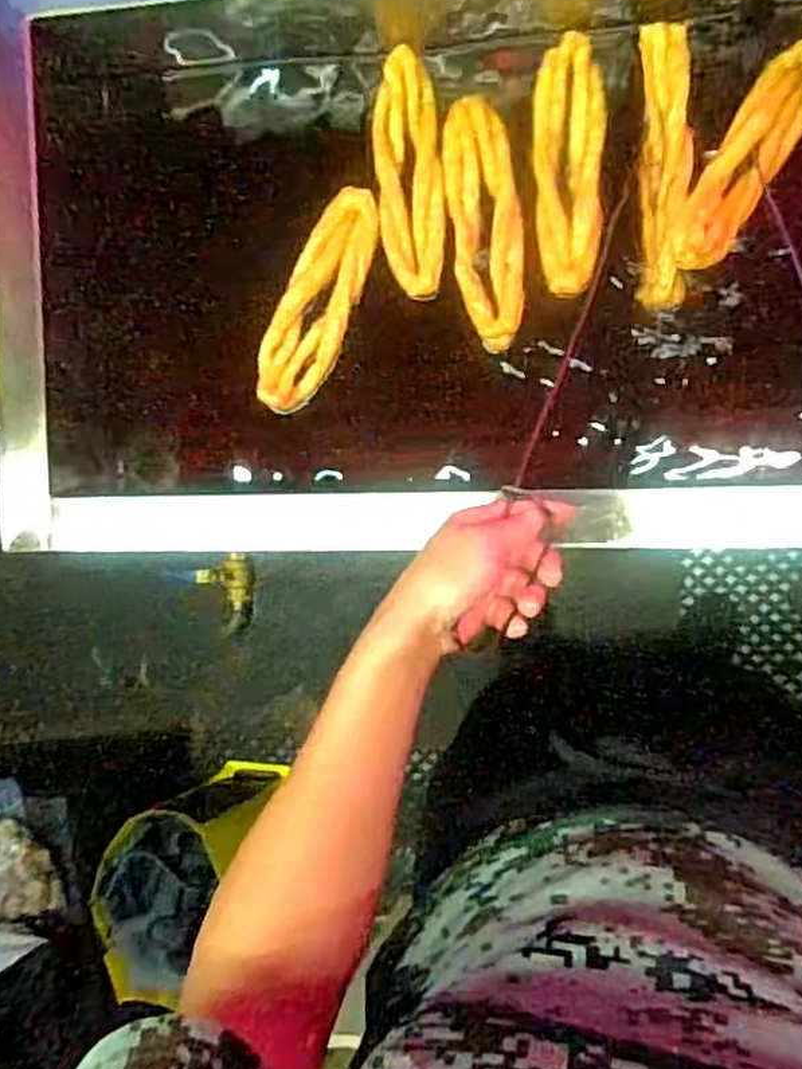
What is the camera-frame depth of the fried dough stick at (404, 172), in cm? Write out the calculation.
Edge pixels: (399, 44), (420, 301)
Physical span across the line of sight ≈ 25.5 cm
Apparent span = √((420 − 399)² + (301 − 44)²) = 258 px
Focal length ≈ 800 px
Depth = focal length × physical span / apparent span = 800 × 25.5 / 258 = 79.1 cm
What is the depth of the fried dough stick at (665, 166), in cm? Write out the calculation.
Edge pixels: (667, 22), (665, 310)
Physical span across the line of sight ≈ 26.9 cm
Apparent span = √((667 − 665)² + (310 − 22)²) = 288 px
Depth = focal length × physical span / apparent span = 800 × 26.9 / 288 = 74.7 cm
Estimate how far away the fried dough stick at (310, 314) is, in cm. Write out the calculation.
Edge pixels: (369, 190), (272, 412)
Physical span across the line of sight ≈ 25.0 cm
Apparent span = √((369 − 272)² + (412 − 190)²) = 242 px
Depth = focal length × physical span / apparent span = 800 × 25.0 / 242 = 82.6 cm
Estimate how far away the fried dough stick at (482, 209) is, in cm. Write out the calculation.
Edge pixels: (473, 96), (500, 353)
Physical span across the line of sight ≈ 25.5 cm
Apparent span = √((500 − 473)² + (353 − 96)²) = 258 px
Depth = focal length × physical span / apparent span = 800 × 25.5 / 258 = 79.1 cm
